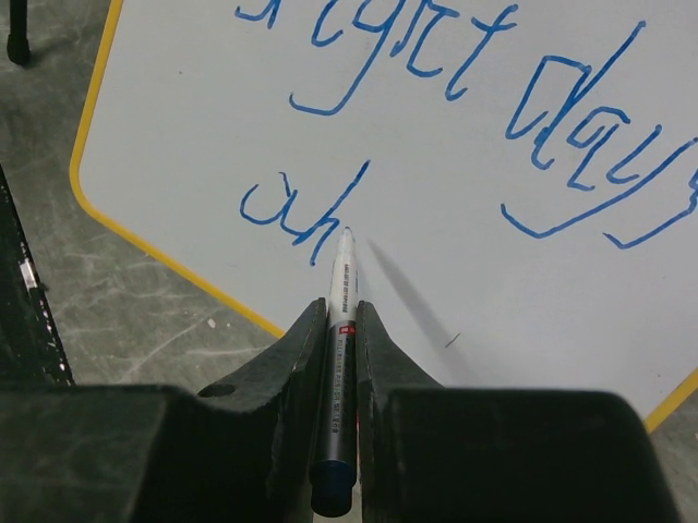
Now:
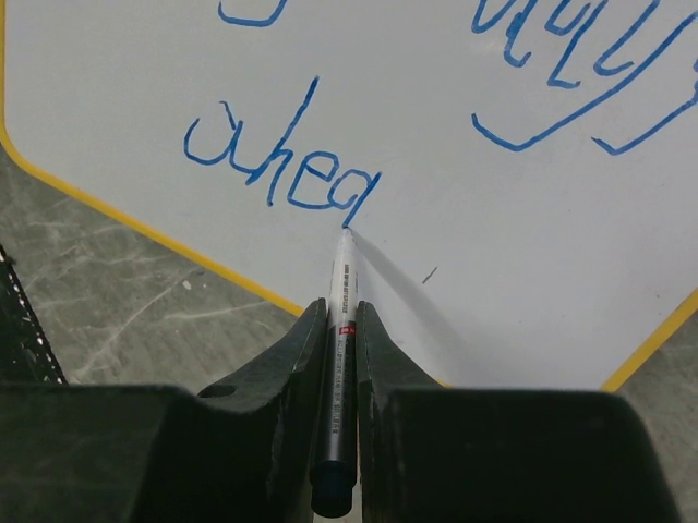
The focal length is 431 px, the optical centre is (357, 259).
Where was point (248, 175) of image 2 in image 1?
[295, 237]
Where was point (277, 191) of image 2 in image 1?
[320, 253]
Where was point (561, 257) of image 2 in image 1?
[572, 332]
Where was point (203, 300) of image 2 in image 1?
[225, 338]
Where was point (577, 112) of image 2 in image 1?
[591, 211]
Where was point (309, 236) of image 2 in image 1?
hidden
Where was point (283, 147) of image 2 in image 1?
[330, 216]
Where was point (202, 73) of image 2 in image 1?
[266, 147]
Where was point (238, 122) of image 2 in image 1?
[293, 191]
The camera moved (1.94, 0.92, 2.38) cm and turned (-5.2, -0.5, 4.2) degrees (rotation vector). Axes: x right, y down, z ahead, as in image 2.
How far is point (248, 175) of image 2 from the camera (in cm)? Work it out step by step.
Same point in image 1: (295, 237)
Lens distortion: small
Without the rotation = (295, 237) rotated by (5.2, 0.5, -4.2) degrees = (295, 202)
Parallax in x = 295 − 248 = 47 px
Pixels from centre = 295 − 357 = -62 px
Depth = (focal length × move right − pixels from centre × move ahead) / parallax = (431 × 1.94 − (-62) × 2.38) / 47 = (836.14 − (-147.56)) / 47 = 983.7 / 47 = 20.9 cm
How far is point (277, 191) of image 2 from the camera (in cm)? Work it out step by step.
Same point in image 1: (320, 253)
Lens distortion: small
Without the rotation = (320, 253) rotated by (5.2, 0.5, -4.2) degrees = (322, 216)
Parallax in x = 322 − 277 = 45 px
Pixels from centre = 322 − 357 = -35 px
Depth = (focal length × move right − pixels from centre × move ahead) / parallax = (431 × 1.94 − (-35) × 2.38) / 45 = (836.14 − (-83.3)) / 45 = 919.44 / 45 = 20.4 cm
